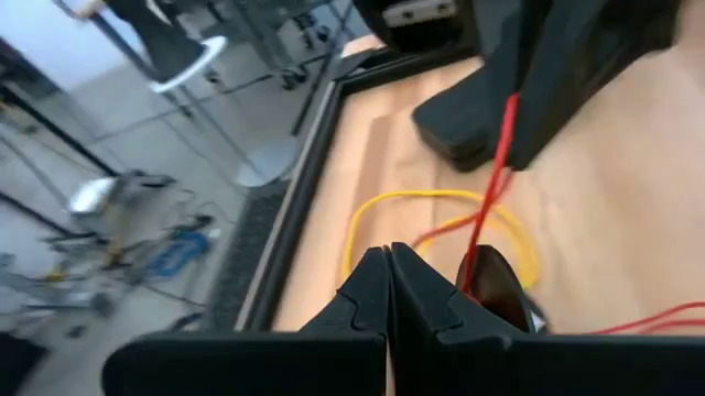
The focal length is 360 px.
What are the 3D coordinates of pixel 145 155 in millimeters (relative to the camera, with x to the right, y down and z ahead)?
(-1682, -369, 2843)

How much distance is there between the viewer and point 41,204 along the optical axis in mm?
2739

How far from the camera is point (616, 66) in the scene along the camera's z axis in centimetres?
12.5

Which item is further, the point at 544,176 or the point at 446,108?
the point at 446,108

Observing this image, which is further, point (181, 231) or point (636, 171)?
point (181, 231)

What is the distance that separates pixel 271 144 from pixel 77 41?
13.387 feet

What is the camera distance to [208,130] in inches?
103.51

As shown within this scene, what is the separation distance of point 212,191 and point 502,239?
199.5 cm

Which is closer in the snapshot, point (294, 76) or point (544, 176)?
point (544, 176)

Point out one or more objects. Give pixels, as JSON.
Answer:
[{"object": "dark ring", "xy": [496, 290]}]

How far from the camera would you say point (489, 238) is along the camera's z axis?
28.3cm

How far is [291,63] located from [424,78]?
7.170 feet

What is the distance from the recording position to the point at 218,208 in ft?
6.219

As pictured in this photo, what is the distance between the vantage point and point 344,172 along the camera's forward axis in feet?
1.367

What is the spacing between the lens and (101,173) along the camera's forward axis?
2.551 metres

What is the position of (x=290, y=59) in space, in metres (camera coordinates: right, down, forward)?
(-0.445, -0.969, 2.429)

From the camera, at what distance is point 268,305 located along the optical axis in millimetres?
320

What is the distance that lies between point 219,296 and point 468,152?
20.48 inches
